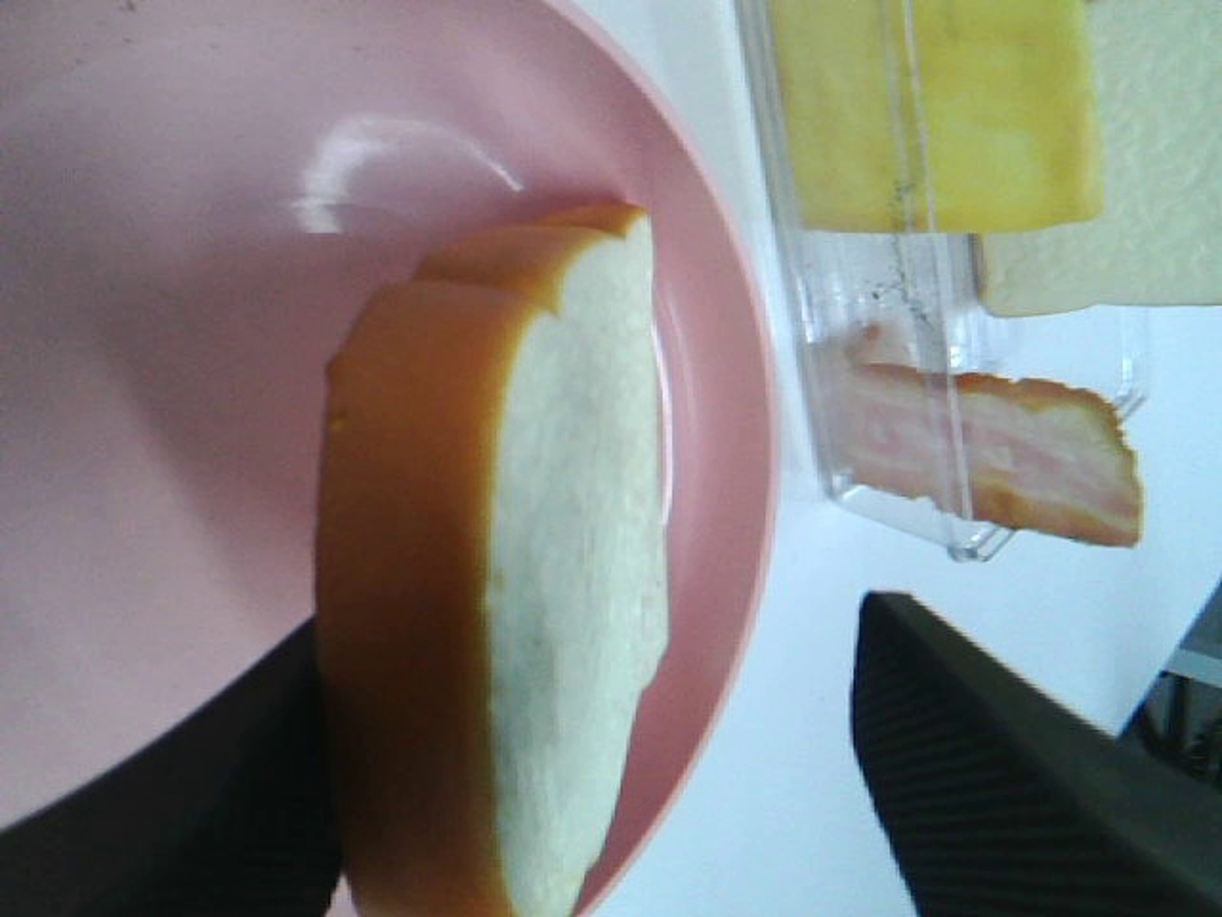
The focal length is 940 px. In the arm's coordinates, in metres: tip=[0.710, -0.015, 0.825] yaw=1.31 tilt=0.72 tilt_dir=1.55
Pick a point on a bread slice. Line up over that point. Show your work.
Bread slice: at (493, 533)
Going straight down, the gripper lands at: (308, 502)
Error right in the image ≈ -0.028 m, after correcting for the viewing angle (in raw pixels, the point is right of the landing spot)
Error up in the image ≈ 0.028 m, after correcting for the viewing angle (in raw pixels, the point is below the landing spot)
Image right, in the arm's axes = (cos(yaw), sin(yaw)) = (cos(1.31), sin(1.31)) = (0.258, 0.966)
Image up, in the arm's axes = (-sin(yaw), cos(yaw)) = (-0.966, 0.258)
Move = error right × image right + error up × image up = -0.028 × (0.258, 0.966) + 0.028 × (-0.966, 0.258) = (-0.034, -0.020) m
Goal = tip + move = (0.710, -0.015) + (-0.034, -0.020) = (0.676, -0.035) m
Length of the move = √((-0.034)² + (-0.020)²) = 0.039 m
Lined up before moving (within 0.02 m)? 0.039 ≥ 0.02, so no
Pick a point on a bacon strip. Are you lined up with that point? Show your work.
Bacon strip: at (1051, 459)
Going straight down, the gripper lands at: (308, 502)
Error right in the image ≈ 0.162 m
Error up in the image ≈ 0.000 m
Image right, in the arm's axes = (cos(yaw), sin(yaw)) = (cos(1.31), sin(1.31)) = (0.258, 0.966)
Image up, in the arm's axes = (-sin(yaw), cos(yaw)) = (-0.966, 0.258)
Move = error right × image right + error up × image up = 0.162 × (0.258, 0.966) + 0.000 × (-0.966, 0.258) = (0.042, 0.156) m
Goal = tip + move = (0.710, -0.015) + (0.042, 0.156) = (0.752, 0.141) m
Length of the move = √(0.042² + 0.156²) = 0.162 m
Lined up (within 0.02 m)? 0.162 ≥ 0.02, so no
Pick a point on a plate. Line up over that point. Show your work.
Plate: at (222, 167)
Going straight down, the gripper lands at: (308, 502)
Error right in the image ≈ -0.012 m
Error up in the image ≈ 0.064 m
Image right, in the arm's axes = (cos(yaw), sin(yaw)) = (cos(1.31), sin(1.31)) = (0.258, 0.966)
Image up, in the arm's axes = (-sin(yaw), cos(yaw)) = (-0.966, 0.258)
Move = error right × image right + error up × image up = -0.012 × (0.258, 0.966) + 0.064 × (-0.966, 0.258) = (-0.065, 0.005) m
Goal = tip + move = (0.710, -0.015) + (-0.065, 0.005) = (0.645, -0.010) m
Length of the move = √((-0.065)² + 0.005²) = 0.065 m
Lined up before moving (within 0.02 m)? 0.065 ≥ 0.02, so no
